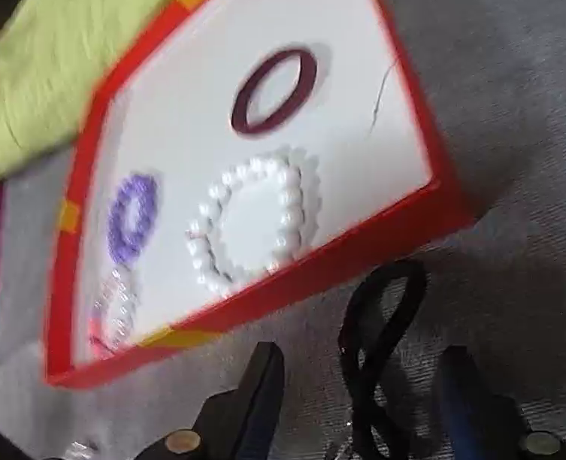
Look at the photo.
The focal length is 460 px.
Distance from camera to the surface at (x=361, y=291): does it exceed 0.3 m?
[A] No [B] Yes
A
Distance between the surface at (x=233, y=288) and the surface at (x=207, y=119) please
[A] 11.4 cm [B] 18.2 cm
A
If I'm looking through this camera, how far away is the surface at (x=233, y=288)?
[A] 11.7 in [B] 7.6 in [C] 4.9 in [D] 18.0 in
B
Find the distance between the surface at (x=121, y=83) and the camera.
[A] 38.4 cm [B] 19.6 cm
A
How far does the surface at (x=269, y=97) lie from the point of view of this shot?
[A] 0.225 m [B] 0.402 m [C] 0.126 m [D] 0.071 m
A
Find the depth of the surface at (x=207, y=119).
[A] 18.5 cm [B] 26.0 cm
B
